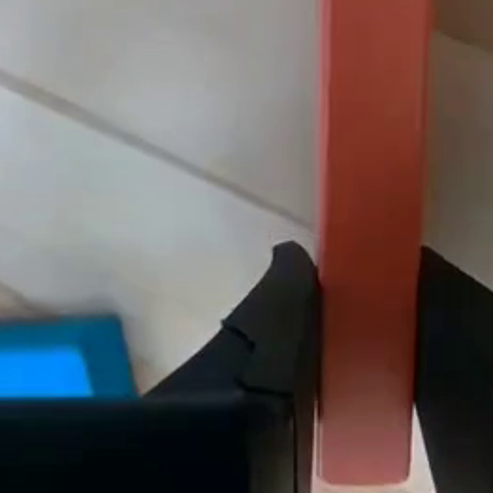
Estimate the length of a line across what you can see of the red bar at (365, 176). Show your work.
Physical size: about 1.4 cm
Edges: (319, 176), (423, 177)
Size in the image = sqrt((423 - 319)^2 + (177 - 176)^2) = 104 px
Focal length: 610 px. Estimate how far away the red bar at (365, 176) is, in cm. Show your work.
Depth = focal length * physical size / size in the image = 610 * 1.4 / 104 = 8.2 cm
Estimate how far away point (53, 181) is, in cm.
13.2
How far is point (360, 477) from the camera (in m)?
0.093
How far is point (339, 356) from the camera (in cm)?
8.9
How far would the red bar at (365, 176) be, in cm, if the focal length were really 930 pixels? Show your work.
Depth = focal length * physical size / size in the image = 930 * 1.4 / 104 = 12.5 cm
